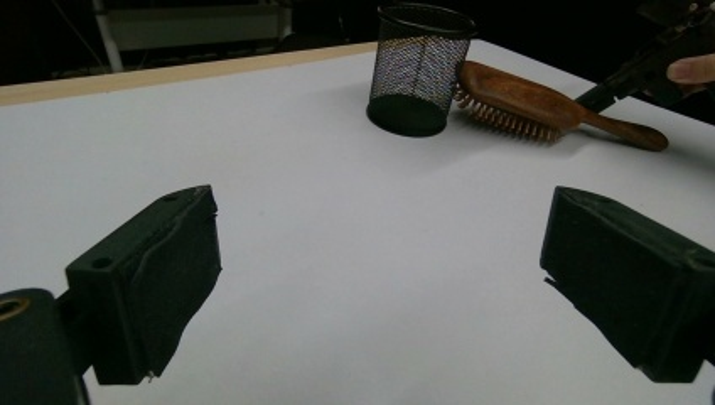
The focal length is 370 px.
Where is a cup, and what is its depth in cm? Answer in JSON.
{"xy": [427, 32], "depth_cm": 29.3}
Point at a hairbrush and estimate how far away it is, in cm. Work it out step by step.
Position in the image: (520, 107)
Edges: (551, 142), (567, 96)
Span in pixels = sqrt((567 - 551)**2 + (142 - 96)**2) = 49 px
Physical span ~ 4.7 cm
Distance from the camera = focal length * physical span / span in pixels = 370 * 4.7 / 49 = 35.5 cm
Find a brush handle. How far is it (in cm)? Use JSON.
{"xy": [639, 134], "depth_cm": 39.0}
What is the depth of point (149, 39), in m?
1.459
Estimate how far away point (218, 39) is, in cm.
161.6
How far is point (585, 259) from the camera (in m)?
0.084
